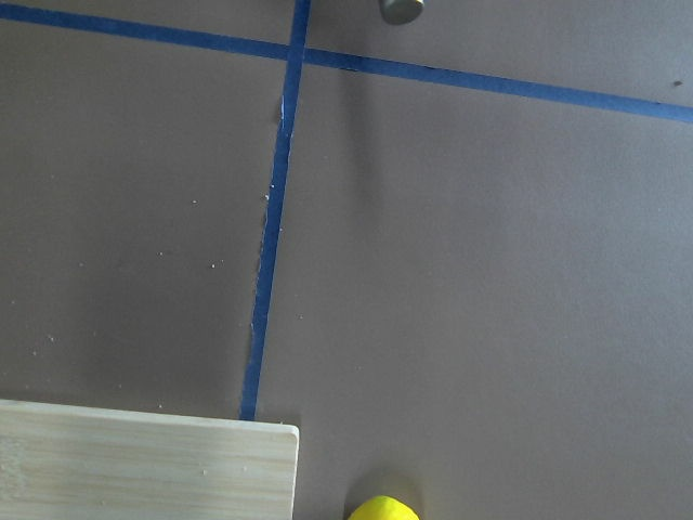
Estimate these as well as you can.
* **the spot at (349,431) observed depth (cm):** 33.0
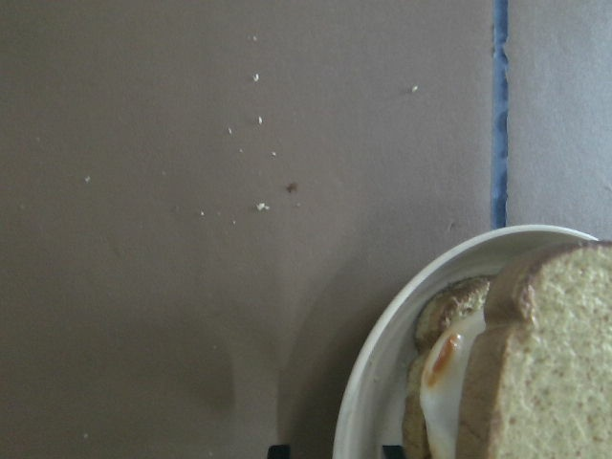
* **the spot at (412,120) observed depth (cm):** 21.7
